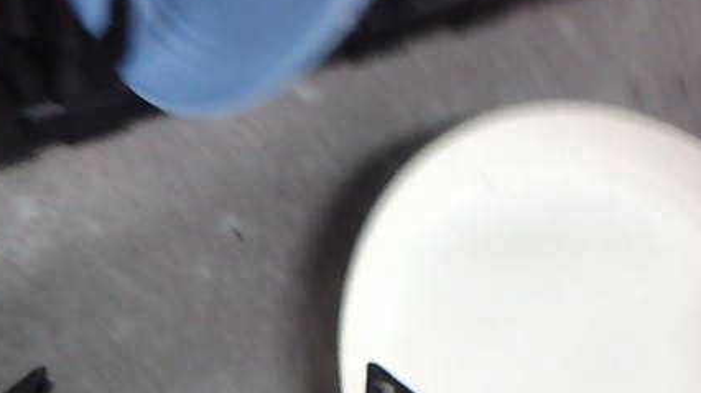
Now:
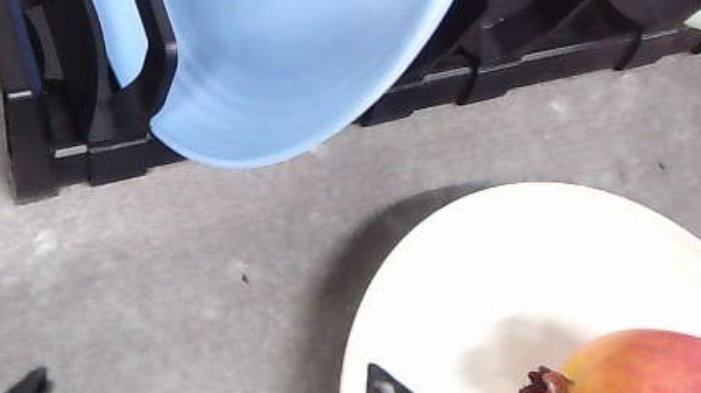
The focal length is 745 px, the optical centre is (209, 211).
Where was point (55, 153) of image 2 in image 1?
[29, 115]
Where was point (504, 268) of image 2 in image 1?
[510, 202]
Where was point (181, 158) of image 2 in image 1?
[157, 109]
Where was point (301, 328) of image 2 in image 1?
[298, 278]
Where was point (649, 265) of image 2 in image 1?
[665, 187]
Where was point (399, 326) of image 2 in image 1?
[399, 269]
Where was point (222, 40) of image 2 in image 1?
out of view
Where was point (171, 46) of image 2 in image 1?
out of view
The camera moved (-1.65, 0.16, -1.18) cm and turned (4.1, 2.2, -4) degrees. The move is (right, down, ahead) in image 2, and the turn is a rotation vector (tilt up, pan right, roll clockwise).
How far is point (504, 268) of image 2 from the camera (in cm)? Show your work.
In image 1: (510, 202)
Lens distortion: small
Without the rotation = (510, 202) rotated by (-4.1, -2.2, 4) degrees = (476, 275)
Disparity in x = 476 - 504 = -28 px
Pixels from centre = 476 - 209 = 267 px
Depth = (focal length × move right - pixels from centre × move ahead) / disparity = (745 × (-1.65) - 267 × (-1.18)) / (-28) = (-1229.25 - (-315.06)) / (-28) = -914.19 / (-28) = 32.6 cm
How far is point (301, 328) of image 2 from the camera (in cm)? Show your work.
In image 1: (298, 278)
Lens distortion: small
Without the rotation = (298, 278) rotated by (-4.1, -2.2, 4) degrees = (263, 337)
Disparity in x = 263 - 301 = -38 px
Pixels from centre = 263 - 209 = 54 px
Depth = (focal length × move right - pixels from centre × move ahead) / disparity = (745 × (-1.65) - 54 × (-1.18)) / (-38) = (-1229.25 - (-63.72)) / (-38) = -1165.53 / (-38) = 30.7 cm
